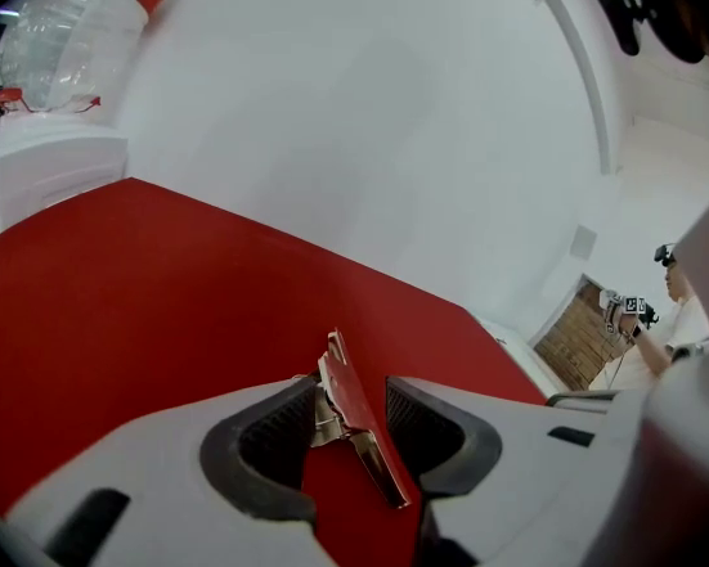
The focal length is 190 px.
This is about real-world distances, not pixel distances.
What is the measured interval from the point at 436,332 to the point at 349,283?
0.228m

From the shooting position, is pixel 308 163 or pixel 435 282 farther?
pixel 435 282

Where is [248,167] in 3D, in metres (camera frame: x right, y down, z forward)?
(-0.213, -0.235, 0.330)

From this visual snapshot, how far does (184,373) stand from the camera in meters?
0.106

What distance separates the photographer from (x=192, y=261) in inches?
7.67

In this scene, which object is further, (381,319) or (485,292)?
(485,292)

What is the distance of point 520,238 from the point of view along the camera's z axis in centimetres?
69.8

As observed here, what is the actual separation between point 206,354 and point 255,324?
0.193ft

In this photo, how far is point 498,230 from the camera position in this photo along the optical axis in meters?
0.629

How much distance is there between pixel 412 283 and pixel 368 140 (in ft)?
1.455

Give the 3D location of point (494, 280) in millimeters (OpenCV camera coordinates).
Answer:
(655, -13, 793)

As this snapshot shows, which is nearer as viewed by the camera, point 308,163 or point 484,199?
point 308,163

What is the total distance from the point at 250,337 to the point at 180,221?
0.242 m

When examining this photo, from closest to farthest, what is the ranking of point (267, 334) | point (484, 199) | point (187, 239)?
point (267, 334), point (187, 239), point (484, 199)

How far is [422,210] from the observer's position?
0.499 metres

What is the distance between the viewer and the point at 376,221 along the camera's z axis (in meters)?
0.481

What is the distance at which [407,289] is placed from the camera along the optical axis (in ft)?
1.853

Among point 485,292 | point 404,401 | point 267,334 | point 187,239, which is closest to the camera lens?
point 404,401

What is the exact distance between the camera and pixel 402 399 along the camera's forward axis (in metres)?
0.091

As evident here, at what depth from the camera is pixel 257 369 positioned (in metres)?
0.146

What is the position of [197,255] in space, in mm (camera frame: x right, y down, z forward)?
(-202, -37, 209)

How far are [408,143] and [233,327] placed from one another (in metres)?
0.498

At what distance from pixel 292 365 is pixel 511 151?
0.826 meters
